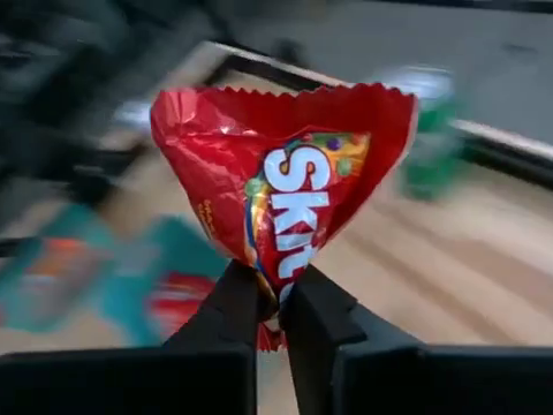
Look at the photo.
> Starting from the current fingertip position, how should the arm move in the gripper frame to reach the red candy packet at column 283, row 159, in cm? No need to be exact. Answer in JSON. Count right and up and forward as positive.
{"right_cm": 0, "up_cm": 3, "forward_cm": 0}
